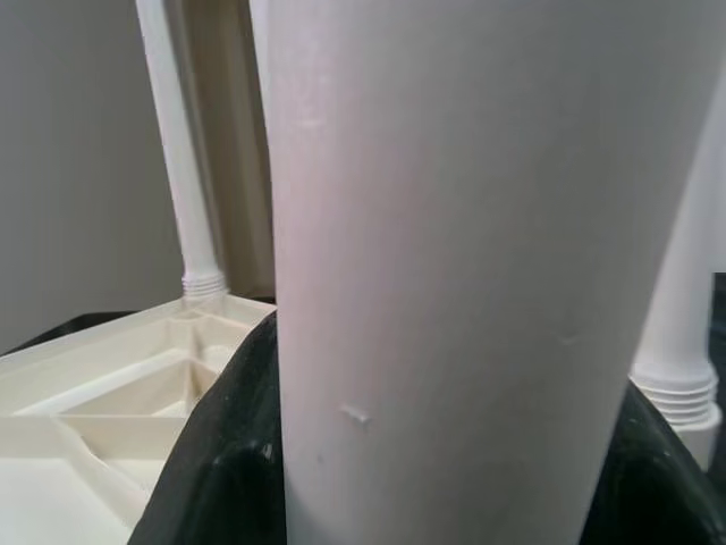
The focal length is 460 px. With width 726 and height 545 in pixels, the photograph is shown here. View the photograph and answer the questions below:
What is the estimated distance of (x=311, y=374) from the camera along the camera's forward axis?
0.054 m

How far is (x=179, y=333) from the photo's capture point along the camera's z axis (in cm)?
45.8

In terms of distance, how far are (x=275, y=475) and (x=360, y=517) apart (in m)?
0.012

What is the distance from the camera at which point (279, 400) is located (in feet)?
0.205

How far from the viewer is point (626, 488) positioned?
2.36 inches

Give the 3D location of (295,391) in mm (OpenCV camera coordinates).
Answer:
(-8, 15, 57)

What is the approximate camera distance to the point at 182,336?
0.457m

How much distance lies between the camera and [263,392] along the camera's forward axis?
6.4 centimetres

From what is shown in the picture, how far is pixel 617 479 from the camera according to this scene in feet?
0.198

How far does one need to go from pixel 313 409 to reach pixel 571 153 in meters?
0.040

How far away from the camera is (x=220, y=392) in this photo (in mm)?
65

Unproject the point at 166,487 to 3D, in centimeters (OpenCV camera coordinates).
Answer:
(-2.4, 2.7, 5.6)

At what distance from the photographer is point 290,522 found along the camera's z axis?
2.43 inches

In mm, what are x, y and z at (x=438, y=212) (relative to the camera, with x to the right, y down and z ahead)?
(8, -6, 47)

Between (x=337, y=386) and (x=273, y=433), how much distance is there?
1.3 centimetres
